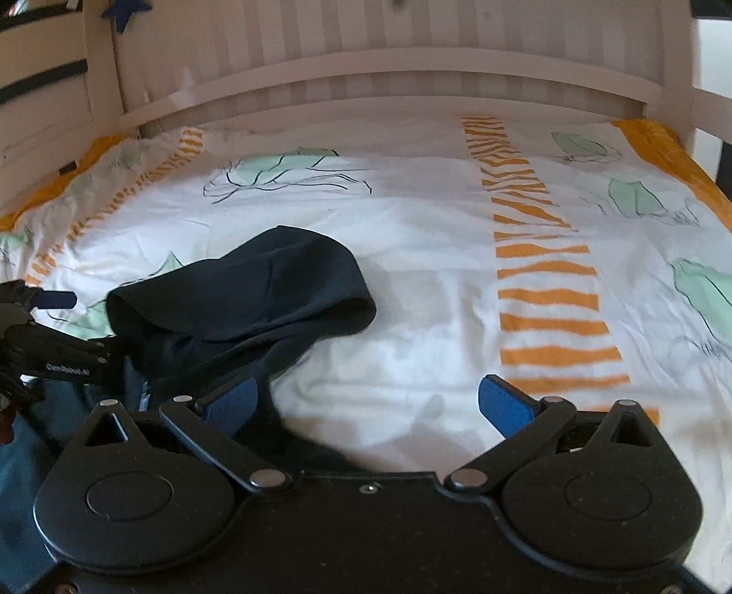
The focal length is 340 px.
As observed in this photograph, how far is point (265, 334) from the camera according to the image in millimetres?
222

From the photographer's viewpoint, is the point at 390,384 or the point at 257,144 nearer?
the point at 390,384

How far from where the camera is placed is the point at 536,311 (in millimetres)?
243

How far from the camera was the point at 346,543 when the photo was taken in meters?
0.042

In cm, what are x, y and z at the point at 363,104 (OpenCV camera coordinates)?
(-1.5, -51.5, 78.7)

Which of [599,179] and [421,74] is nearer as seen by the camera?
[599,179]

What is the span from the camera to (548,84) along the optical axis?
65.9 cm

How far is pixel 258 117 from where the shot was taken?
85.4 centimetres

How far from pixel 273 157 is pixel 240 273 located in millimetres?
426

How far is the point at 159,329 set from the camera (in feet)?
0.807

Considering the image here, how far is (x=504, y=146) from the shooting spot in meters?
0.568

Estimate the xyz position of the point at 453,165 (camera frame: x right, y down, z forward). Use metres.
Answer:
(0.134, -0.218, 0.503)

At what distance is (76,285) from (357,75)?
0.811 meters

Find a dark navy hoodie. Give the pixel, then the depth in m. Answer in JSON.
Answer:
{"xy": [238, 293], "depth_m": 0.264}

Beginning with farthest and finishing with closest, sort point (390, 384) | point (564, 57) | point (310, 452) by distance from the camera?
1. point (564, 57)
2. point (390, 384)
3. point (310, 452)

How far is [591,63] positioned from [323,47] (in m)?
0.723

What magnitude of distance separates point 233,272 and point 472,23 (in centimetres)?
84.0

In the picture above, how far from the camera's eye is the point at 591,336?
21.7 centimetres
